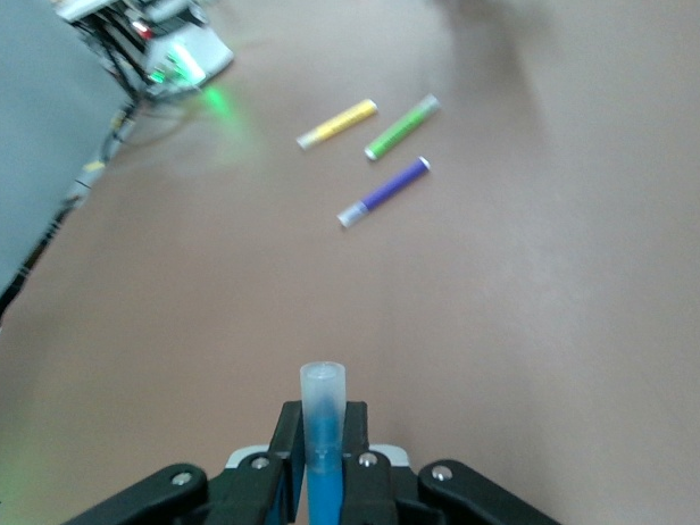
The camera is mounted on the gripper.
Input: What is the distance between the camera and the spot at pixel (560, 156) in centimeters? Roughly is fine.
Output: 48 centimetres
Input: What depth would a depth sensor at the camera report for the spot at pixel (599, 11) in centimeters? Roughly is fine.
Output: 63 centimetres
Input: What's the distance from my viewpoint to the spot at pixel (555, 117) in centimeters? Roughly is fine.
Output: 52 centimetres
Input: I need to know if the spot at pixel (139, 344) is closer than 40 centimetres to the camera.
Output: no
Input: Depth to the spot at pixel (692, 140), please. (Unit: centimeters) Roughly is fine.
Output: 43 centimetres
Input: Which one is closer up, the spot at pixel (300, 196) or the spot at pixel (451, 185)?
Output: the spot at pixel (451, 185)
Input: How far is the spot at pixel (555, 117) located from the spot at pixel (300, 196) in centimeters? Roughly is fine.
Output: 34 centimetres
